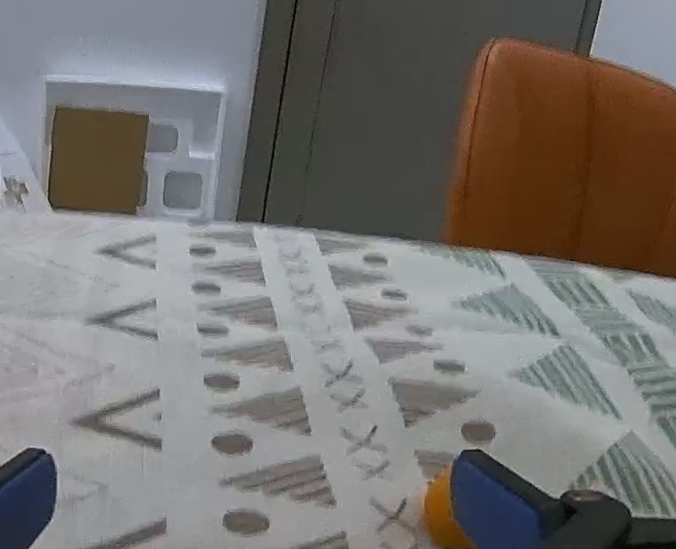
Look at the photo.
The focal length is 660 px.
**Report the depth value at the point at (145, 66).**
59.6 in

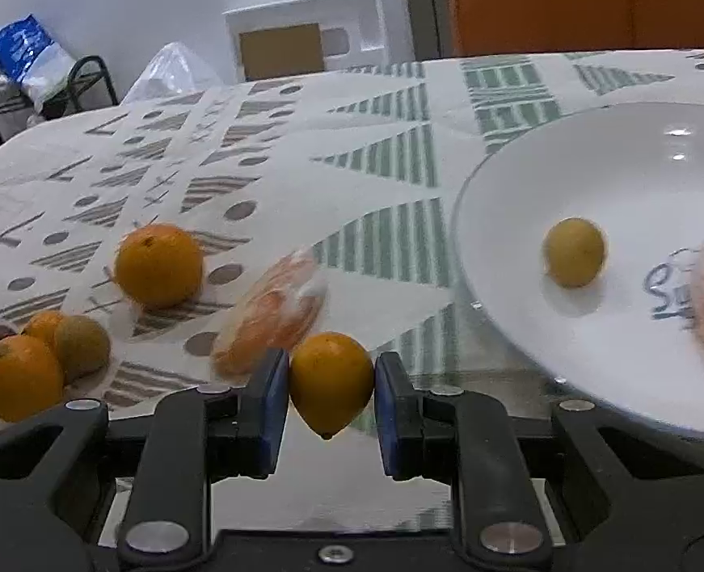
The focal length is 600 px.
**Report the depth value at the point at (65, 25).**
65.9 in

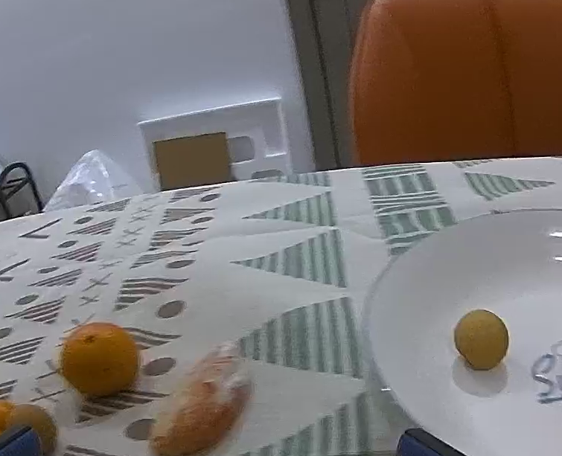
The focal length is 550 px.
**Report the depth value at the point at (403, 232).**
14.5 in

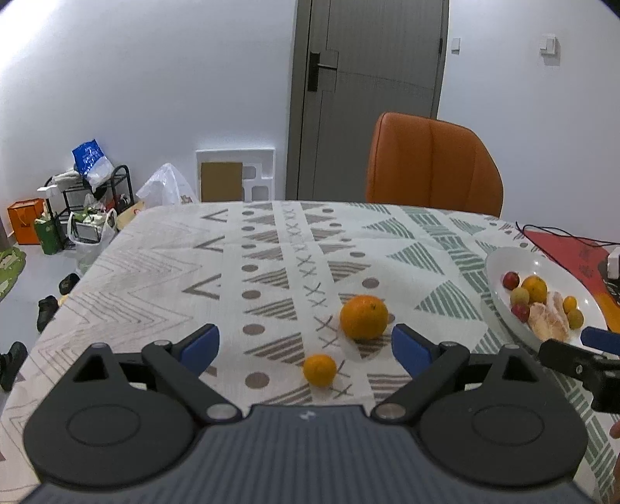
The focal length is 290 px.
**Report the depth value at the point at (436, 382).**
2.8 in

